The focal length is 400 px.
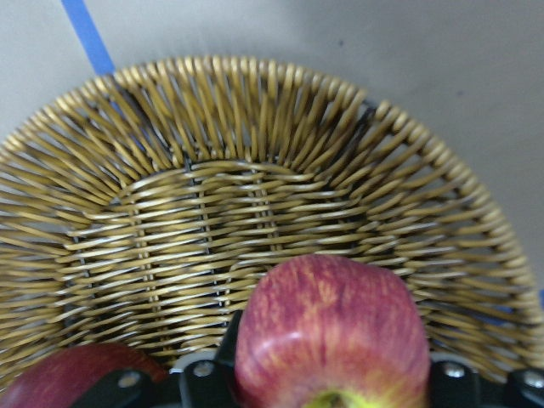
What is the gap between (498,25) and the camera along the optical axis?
0.553 feet

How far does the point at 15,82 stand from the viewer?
19.7 centimetres

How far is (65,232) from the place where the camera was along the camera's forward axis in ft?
0.64

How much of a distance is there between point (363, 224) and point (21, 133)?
0.15 m

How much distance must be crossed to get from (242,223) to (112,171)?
6.5 centimetres

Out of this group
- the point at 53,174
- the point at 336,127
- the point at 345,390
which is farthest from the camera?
the point at 53,174

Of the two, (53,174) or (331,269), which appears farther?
(53,174)

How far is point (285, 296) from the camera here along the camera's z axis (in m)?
0.12

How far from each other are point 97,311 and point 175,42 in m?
0.14

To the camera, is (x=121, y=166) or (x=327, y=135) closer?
(x=327, y=135)

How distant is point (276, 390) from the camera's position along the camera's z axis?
0.352ft

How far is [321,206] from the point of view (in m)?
0.18

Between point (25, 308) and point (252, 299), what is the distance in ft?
0.45

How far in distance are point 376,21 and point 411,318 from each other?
0.13 meters

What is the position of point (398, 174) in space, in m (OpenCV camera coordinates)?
(0.048, -0.012, 0.159)

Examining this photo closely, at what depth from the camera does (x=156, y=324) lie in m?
0.20

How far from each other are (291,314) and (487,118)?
130 mm

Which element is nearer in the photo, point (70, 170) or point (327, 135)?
point (327, 135)

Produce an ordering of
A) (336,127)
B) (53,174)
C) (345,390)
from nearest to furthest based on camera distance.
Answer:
1. (345,390)
2. (336,127)
3. (53,174)

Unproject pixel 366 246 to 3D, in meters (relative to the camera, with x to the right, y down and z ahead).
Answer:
(0.041, 0.020, 0.185)

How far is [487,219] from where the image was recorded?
0.14 meters

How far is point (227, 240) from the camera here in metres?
0.19

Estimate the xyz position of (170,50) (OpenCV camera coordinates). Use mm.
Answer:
(-51, -71, 185)
